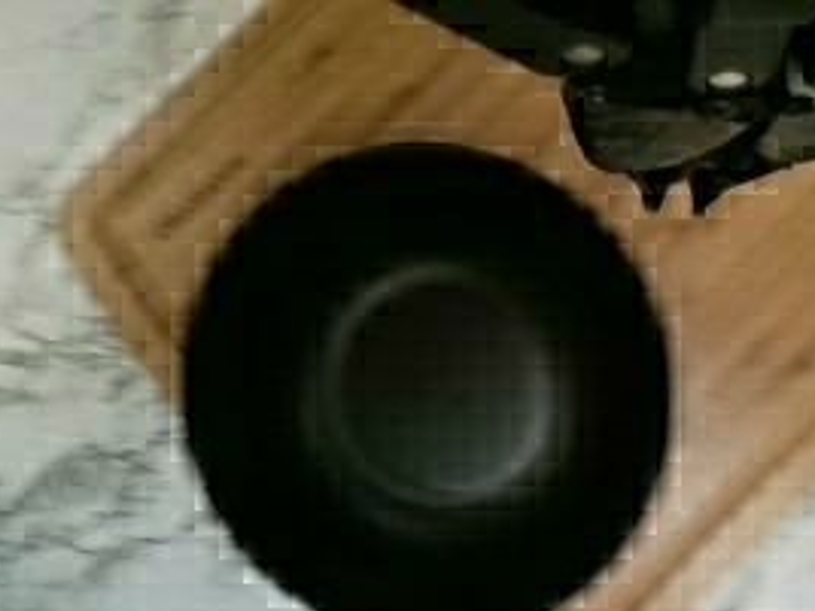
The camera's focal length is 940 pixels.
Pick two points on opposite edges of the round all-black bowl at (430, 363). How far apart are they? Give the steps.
Actual span ≈ 16.5 cm
Edge pixels: (187, 392), (667, 392)
Span in pixels = 667 − 187 = 480 px
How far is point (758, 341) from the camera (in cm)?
38.2
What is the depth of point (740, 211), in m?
0.387
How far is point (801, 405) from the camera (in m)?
0.381
